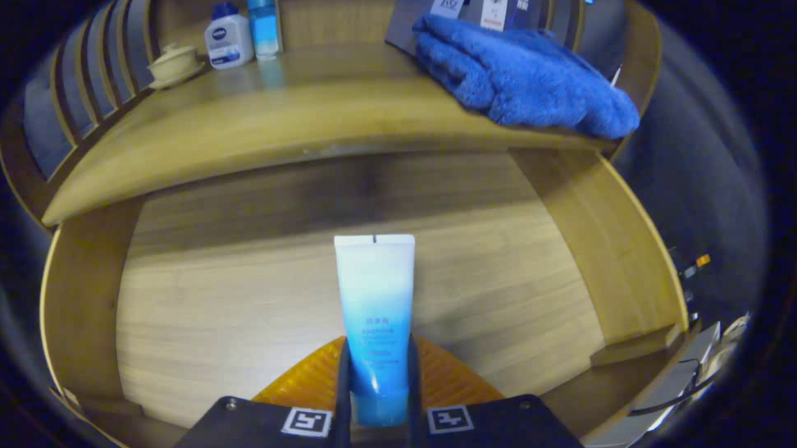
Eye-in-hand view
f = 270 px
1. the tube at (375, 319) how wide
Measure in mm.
~31 millimetres
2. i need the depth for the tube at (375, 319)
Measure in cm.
~11.9 centimetres
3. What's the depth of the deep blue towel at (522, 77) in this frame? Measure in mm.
~112 millimetres
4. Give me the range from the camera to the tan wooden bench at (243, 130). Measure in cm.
~13.4 centimetres
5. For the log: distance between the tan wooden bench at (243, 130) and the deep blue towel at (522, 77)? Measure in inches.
~6.7 inches
